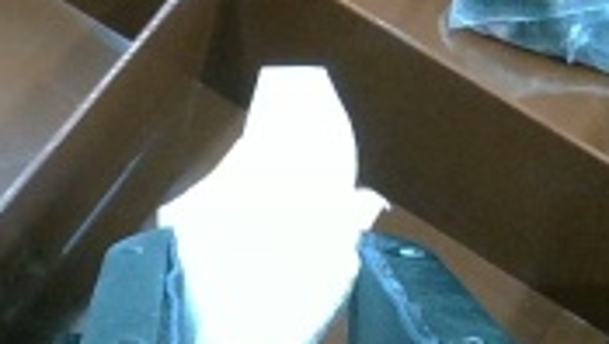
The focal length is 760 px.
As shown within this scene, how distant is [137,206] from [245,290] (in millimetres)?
78

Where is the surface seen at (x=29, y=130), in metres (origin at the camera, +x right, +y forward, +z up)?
(-0.064, 0.171, 0.010)

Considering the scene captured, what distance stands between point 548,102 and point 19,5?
13.9 cm

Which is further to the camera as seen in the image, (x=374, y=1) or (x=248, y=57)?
(x=374, y=1)

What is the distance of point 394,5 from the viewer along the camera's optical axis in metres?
0.215

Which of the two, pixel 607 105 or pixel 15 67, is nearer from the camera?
pixel 15 67

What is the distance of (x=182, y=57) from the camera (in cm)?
16.1

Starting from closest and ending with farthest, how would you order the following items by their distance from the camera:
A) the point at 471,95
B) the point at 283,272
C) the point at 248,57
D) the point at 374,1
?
the point at 283,272
the point at 471,95
the point at 248,57
the point at 374,1

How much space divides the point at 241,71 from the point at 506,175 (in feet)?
0.203

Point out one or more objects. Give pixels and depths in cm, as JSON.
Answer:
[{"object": "white tea bag", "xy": [276, 241], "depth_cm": 9.9}]

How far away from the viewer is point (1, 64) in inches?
6.95

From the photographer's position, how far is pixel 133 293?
0.082m

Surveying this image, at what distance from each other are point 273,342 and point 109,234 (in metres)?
0.080

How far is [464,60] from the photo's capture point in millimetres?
213

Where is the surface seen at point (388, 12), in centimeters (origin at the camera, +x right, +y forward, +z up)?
(2.1, 21.4, 4.2)

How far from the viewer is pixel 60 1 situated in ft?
0.617

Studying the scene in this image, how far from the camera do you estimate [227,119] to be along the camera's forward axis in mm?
185

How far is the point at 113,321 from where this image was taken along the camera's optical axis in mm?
76
